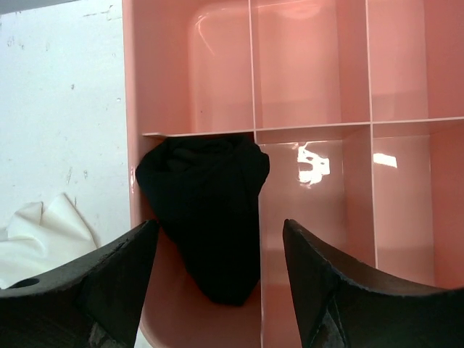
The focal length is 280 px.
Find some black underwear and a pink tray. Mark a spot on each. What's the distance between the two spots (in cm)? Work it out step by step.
Black underwear: pixel (207, 210), depth ≈ 14.4 cm
Pink tray: pixel (134, 109), depth ≈ 14.7 cm
Offset in the image plane ≈ 6.5 cm
Depth offset = 14.7 - 14.4 = 0.3 cm
Total distance = sqrt(offset in the image plane^2 + depth offset^2) = sqrt(6.5^2 + 0.3^2) = 6.5 cm
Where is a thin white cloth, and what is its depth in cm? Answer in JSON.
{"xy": [43, 232], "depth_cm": 23.3}
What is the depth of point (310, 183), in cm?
21.0
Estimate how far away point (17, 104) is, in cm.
24.9
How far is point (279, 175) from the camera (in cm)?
21.3
